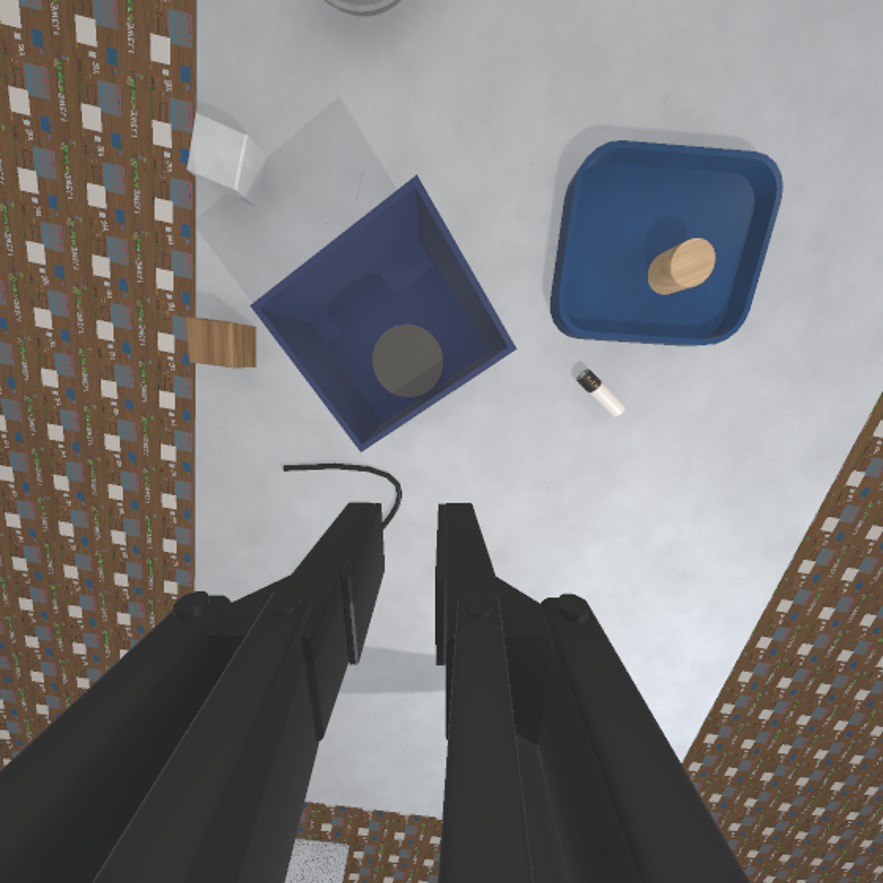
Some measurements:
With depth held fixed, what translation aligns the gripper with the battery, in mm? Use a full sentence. Depth aside, aligning with the battery needs a move of 150 millimetres to the right and 22 millimetres up.
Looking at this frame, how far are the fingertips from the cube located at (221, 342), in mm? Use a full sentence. Right now, the cube located at (221, 342) is 246 millimetres from the gripper tips.
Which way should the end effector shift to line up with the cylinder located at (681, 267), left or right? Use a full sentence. To line up with the cylinder located at (681, 267), the gripper must shift right.
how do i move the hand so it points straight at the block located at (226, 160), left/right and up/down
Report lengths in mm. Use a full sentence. Aligning the claw with the block located at (226, 160) in the end effector's frame takes 146 millimetres to the left and 188 millimetres up.
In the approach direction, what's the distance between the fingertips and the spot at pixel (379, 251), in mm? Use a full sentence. Along where the gripper points, the separation between its tips and the spot at pixel (379, 251) is 170 millimetres.
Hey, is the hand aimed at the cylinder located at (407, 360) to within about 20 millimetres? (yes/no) No
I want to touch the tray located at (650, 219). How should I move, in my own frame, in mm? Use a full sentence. Reaching the tray located at (650, 219) means the fingers travel 178 millimetres to the right, 161 millimetres up and 210 millimetres forward.
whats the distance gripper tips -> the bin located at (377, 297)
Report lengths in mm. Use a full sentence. The distance separating the bin located at (377, 297) from the fingertips is 234 millimetres.
